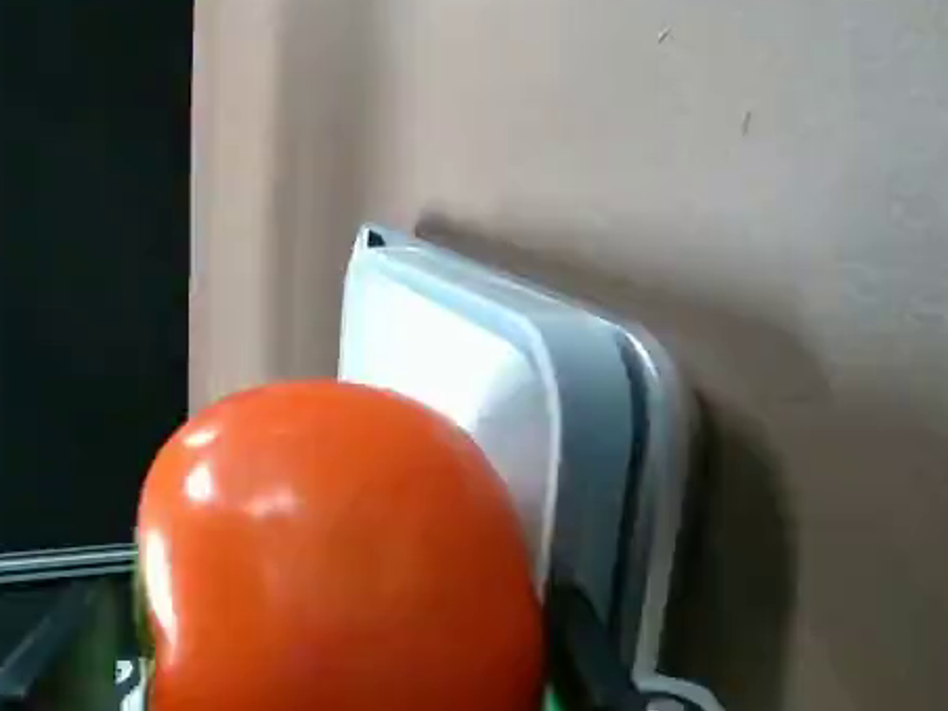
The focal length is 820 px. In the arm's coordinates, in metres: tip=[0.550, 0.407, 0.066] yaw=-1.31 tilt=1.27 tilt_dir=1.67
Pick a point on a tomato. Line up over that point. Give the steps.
Tomato: pixel (340, 613)
Where the gripper would land: (647, 563)
Offset right in the picture ≈ 0.041 m, ignoring height (the point only appears left of the landing spot because of the viewpoint)
Offset up in the picture ≈ 0.010 m, ignoring height (the point only appears below the landing spot because of the viewpoint)
Picture right, in the arm's axes = (cos(yaw), sin(yaw)) = (cos(-1.31), sin(-1.31)) = (0.258, -0.966)
Picture up, in the arm's axes = (-sin(yaw), cos(yaw)) = (0.966, 0.258)
Move = offset right × picture right + offset up × picture up = 0.041 × (0.258, -0.966) + 0.010 × (0.966, 0.258) = (0.020, -0.037) m
Goal = tip + move = (0.550, 0.407) + (0.020, -0.037) = (0.570, 0.370) m
Length of the move = √(0.020² + (-0.037)²) = 0.042 m
Lined up before moving (within 0.02 m)? 0.042 ≥ 0.02, so no
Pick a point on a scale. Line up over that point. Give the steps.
Scale: pixel (468, 363)
Where the gripper would land: (647, 563)
Offset right in the picture ≈ -0.007 m
Offset up in the picture ≈ 0.043 m
Picture right, in the arm's axes = (cos(yaw), sin(yaw)) = (cos(-1.31), sin(-1.31)) = (0.258, -0.966)
Picture up, in the arm's axes = (-sin(yaw), cos(yaw)) = (0.966, 0.258)
Move = offset right × picture right + offset up × picture up = -0.007 × (0.258, -0.966) + 0.043 × (0.966, 0.258) = (0.040, 0.018) m
Goal = tip + move = (0.550, 0.407) + (0.040, 0.018) = (0.590, 0.425) m
Length of the move = √(0.040² + 0.018²) = 0.044 m
Lined up before moving (within 0.02 m)? 0.044 ≥ 0.02, so no
